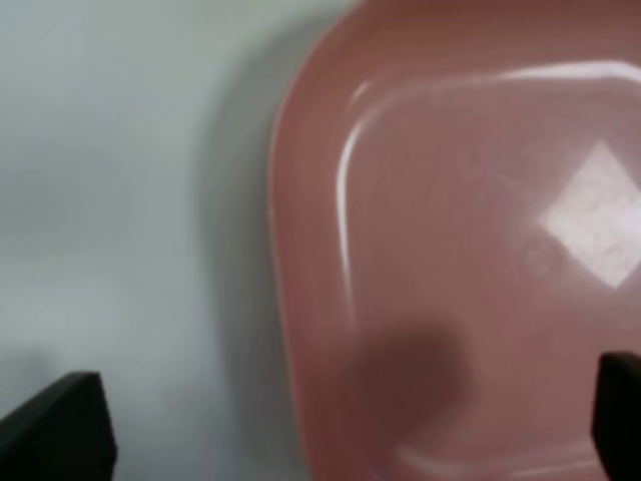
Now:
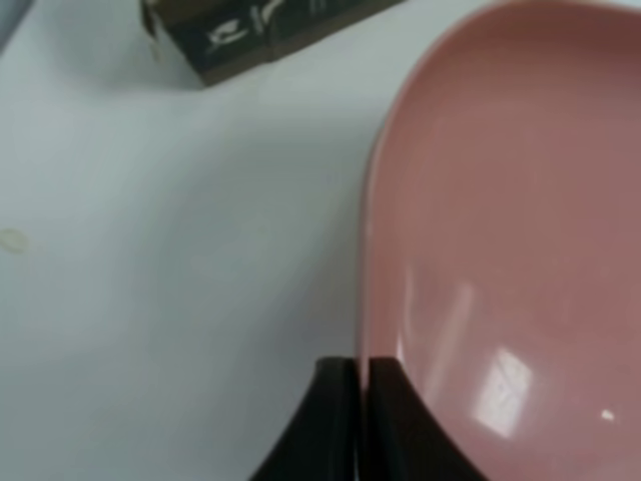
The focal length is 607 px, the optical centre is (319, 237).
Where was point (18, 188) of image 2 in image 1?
out of view
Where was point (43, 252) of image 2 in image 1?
out of view
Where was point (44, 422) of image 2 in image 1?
out of view
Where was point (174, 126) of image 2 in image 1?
out of view
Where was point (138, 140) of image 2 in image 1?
out of view
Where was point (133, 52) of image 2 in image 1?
out of view
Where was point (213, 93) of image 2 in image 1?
out of view
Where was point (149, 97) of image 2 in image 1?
out of view
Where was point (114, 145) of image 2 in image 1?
out of view
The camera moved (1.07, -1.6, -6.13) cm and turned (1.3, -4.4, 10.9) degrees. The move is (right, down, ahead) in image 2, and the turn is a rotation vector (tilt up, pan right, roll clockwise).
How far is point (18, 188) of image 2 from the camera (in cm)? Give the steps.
In image 1: out of view, so can't triangulate
Estimated depth ≈ 18.7 cm
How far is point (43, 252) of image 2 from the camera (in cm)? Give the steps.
In image 1: out of view, so can't triangulate
Estimated depth ≈ 18.6 cm
